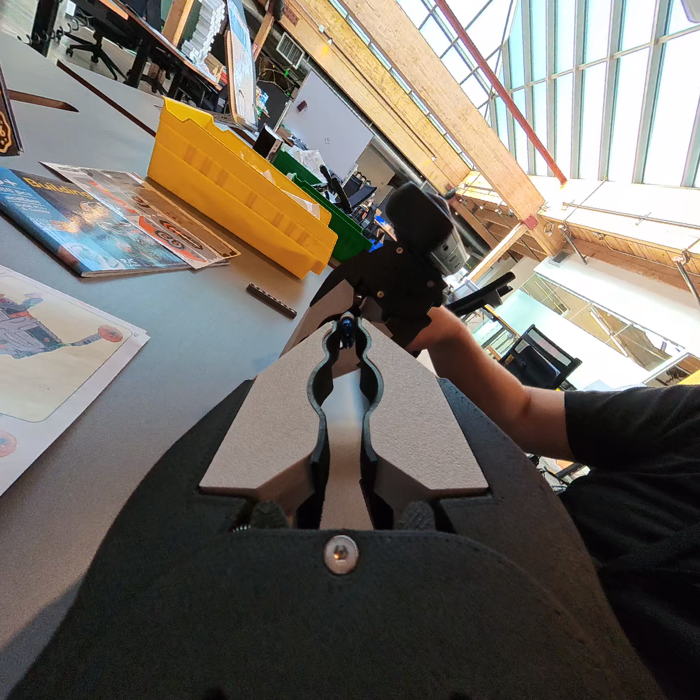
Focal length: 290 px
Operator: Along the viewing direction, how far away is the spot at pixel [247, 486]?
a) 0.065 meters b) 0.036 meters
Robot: a
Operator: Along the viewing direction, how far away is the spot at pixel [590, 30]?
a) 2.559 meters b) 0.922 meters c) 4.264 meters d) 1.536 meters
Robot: c
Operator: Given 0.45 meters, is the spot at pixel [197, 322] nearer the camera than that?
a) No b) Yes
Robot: b
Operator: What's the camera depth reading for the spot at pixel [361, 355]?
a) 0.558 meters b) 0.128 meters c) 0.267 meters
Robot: b
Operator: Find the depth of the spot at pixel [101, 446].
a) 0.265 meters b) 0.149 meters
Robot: b
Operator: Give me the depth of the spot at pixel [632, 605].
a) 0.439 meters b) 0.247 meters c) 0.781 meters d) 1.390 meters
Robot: b
